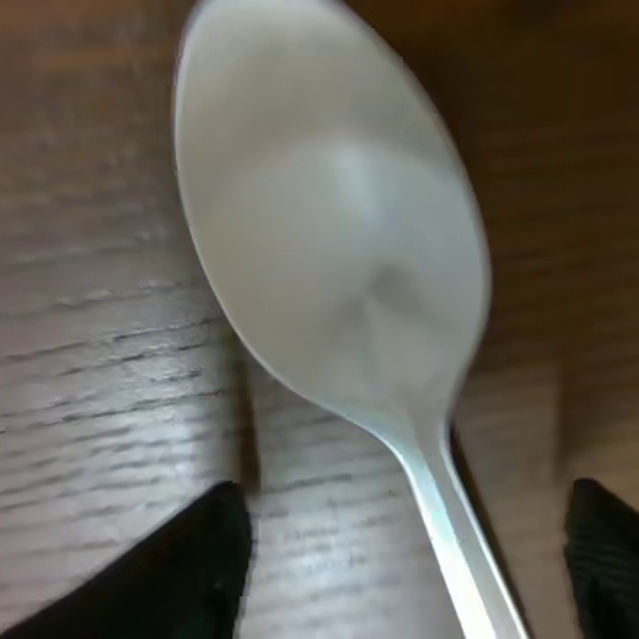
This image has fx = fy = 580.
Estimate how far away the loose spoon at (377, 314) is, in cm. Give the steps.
Physical size ≈ 3.9 cm
Opposite edges: (258, 359), (489, 272)
Size in pixels = sqrt((489 - 258)^2 + (359 - 272)^2) = 247 px
Depth = focal length * physical size / size in pixels = 580 * 3.9 / 247 = 9.2 cm
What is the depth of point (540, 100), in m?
0.085
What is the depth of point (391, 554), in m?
0.108
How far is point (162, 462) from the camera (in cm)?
9.8
